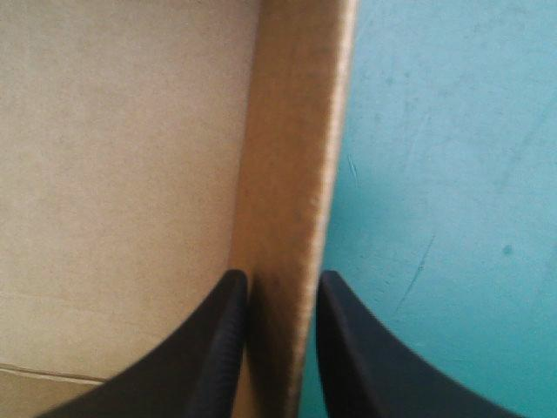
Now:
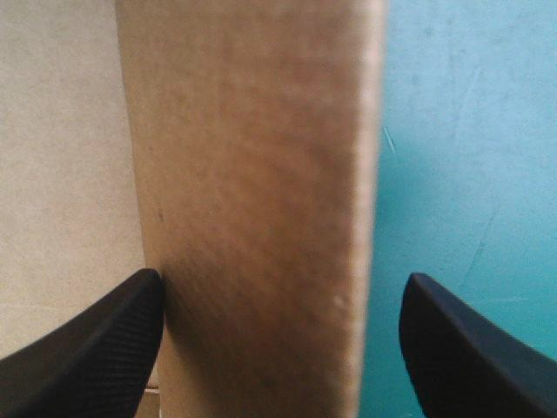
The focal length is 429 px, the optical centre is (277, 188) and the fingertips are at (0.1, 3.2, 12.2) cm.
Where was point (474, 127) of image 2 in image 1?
[421, 162]
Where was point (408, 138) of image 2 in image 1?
[368, 166]
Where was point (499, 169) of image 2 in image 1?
[438, 198]
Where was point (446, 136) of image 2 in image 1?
[398, 167]
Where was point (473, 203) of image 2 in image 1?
[416, 226]
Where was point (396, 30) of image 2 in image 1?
[365, 77]
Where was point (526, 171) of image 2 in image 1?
[461, 203]
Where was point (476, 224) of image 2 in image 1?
[418, 244]
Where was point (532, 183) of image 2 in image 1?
[465, 213]
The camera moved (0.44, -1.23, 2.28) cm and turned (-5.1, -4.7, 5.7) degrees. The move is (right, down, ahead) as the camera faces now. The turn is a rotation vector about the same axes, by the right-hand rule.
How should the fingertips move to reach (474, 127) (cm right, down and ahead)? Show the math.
Same point in image 1: (421, 162)
Lens distortion: small
Without the rotation = (421, 162) rotated by (5.1, 4.7, -5.7) degrees = (458, 105)
Shift in y = 105 - 127 = -22 px
Pixels from centre = 105 - 188 = -83 px
Depth = (focal length * move down - pixels from centre * move ahead) / shift = (429 * (-1.23) - (-83) * 2.28) / (-22) = (-527.67 - (-189.24)) / (-22) = -338.43 / (-22) = 15.4 cm
Right of the camera = (x - centre x) * depth / focal length = (474 - 277) * 15.4 / 429 = 7.1 cm
Down from the camera = (y - centre y) * depth / focal length = (127 - 188) * 15.4 / 429 = -2.2 cm
Offset = (right, down, depth) - fingertips = (7.1, -2.2, 15.4) - (0.1, 3.2, 12.2) = (7.0, -5.4, 3.2) cm
Between the fingers? no
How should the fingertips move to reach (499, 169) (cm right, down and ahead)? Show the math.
Same point in image 1: (438, 198)
Lens distortion: small
Without the rotation = (438, 198) rotated by (5.1, 4.7, -5.7) degrees = (478, 141)
Shift in y = 141 - 169 = -28 px
Pixels from centre = 141 - 188 = -47 px
Depth = (focal length * move down - pixels from centre * move ahead) / shift = (429 * (-1.23) - (-47) * 2.28) / (-28) = (-527.67 - (-107.16)) / (-28) = -420.51 / (-28) = 15.0 cm
Right of the camera = (x - centre x) * depth / focal length = (499 - 277) * 15.0 / 429 = 7.8 cm
Down from the camera = (y - centre y) * depth / focal length = (169 - 188) * 15.0 / 429 = -0.7 cm
Offset = (right, down, depth) - fingertips = (7.8, -0.7, 15.0) - (0.1, 3.2, 12.2) = (7.7, -3.9, 2.8) cm
Between the fingers? no
